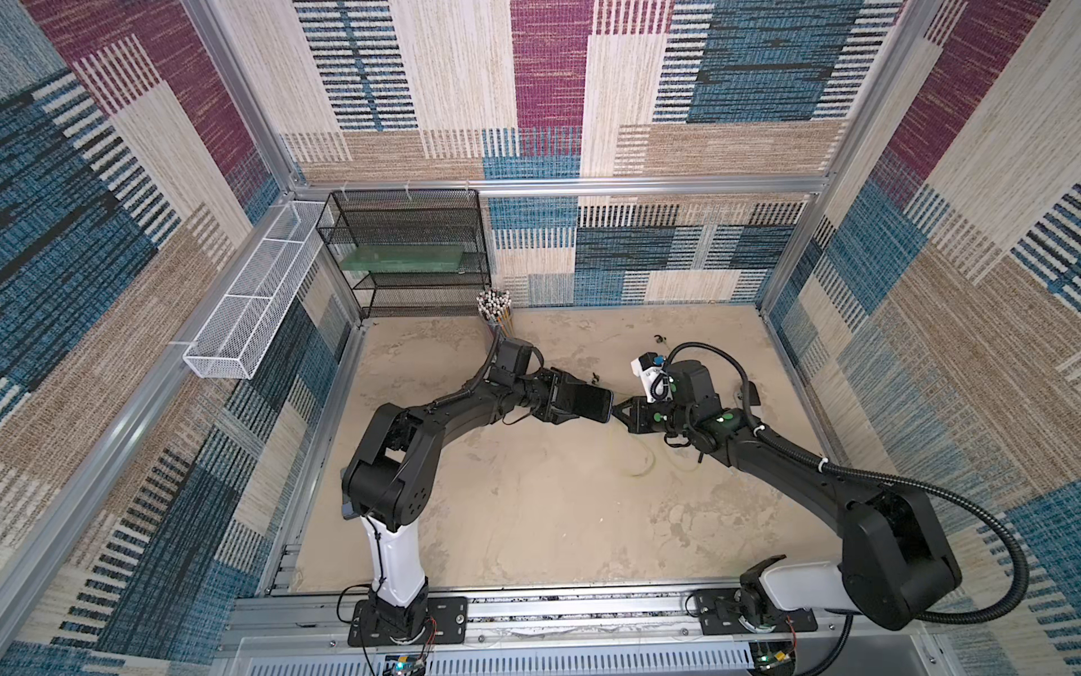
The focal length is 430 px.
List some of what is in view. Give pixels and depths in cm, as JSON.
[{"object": "green board on shelf", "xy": [358, 258], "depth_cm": 104.0}, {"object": "black wire shelf rack", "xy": [418, 252], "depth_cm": 108.5}]
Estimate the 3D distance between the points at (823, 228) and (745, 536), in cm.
73.0
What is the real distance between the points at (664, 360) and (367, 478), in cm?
52.7
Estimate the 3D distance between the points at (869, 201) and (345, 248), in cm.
119.6
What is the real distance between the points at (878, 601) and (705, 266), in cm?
89.4
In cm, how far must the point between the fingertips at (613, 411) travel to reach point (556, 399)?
12.1
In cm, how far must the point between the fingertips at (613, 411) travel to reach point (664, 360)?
15.4
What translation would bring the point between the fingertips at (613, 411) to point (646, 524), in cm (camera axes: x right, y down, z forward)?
6.5, 22.4, -0.8
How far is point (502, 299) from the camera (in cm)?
99.2
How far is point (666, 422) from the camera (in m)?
0.737
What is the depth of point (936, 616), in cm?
44.0
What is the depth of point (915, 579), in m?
0.433
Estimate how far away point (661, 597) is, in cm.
78.3
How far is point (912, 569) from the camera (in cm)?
43.9
